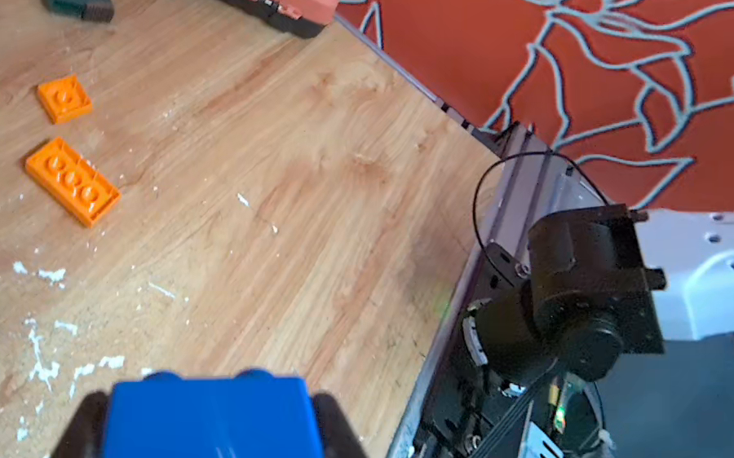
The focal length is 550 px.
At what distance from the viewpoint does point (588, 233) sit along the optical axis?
45.7 centimetres

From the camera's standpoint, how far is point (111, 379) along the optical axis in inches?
12.94

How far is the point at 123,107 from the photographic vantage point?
0.418 meters

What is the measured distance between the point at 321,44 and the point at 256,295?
313 mm

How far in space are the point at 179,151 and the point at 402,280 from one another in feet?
0.707

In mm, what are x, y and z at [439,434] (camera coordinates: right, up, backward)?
(43, -132, -457)

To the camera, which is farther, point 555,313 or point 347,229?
point 347,229

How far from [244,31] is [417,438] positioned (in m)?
0.377

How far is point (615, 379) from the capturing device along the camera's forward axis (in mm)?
605

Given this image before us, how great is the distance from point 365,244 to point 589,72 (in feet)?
1.173

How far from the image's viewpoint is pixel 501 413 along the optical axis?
50.1cm

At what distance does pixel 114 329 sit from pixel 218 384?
0.296 meters

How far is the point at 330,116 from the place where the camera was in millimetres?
562

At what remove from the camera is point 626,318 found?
43.5 centimetres

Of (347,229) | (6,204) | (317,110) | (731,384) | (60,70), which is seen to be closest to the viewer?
(6,204)

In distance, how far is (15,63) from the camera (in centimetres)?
37.4

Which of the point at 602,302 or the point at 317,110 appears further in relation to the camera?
the point at 317,110

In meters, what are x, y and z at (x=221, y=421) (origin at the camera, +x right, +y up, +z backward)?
(-0.020, -0.024, -0.078)

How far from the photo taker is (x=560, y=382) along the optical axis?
558mm

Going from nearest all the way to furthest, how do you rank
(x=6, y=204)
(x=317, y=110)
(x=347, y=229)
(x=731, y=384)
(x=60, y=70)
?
(x=6, y=204) < (x=60, y=70) < (x=347, y=229) < (x=317, y=110) < (x=731, y=384)

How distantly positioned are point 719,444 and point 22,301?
0.616m

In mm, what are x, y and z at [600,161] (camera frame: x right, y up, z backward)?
(262, 84, -749)

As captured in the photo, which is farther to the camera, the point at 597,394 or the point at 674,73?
the point at 674,73
